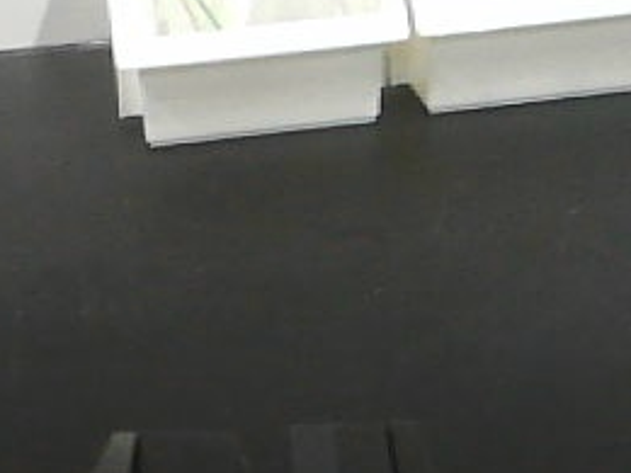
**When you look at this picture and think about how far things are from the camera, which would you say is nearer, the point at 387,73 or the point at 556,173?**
Measured from the camera, the closer of the point at 387,73 and the point at 556,173 is the point at 556,173.

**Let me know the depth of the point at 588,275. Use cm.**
Along the camera's viewing axis, the point at 588,275 is 52.1 cm out.

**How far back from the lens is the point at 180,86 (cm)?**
The distance from the camera to the point at 180,86 is 64.7 cm.

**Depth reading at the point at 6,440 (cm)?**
The point at 6,440 sits 43.2 cm from the camera.

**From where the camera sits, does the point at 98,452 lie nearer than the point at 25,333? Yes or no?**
yes

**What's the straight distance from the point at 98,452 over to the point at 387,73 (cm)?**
The vector from the point at 98,452 to the point at 387,73 has a length of 36.9 cm.

